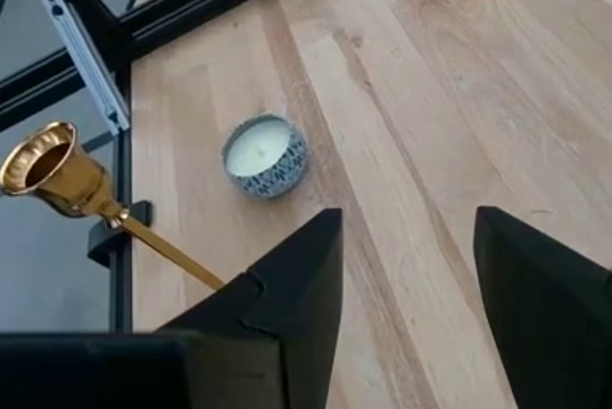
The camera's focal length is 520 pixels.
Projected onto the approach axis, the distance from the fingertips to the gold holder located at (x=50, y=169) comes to 8.0 cm.
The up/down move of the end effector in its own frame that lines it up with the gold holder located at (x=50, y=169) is 2.2 cm down.
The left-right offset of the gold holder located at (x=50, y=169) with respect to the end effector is 12.7 cm left.
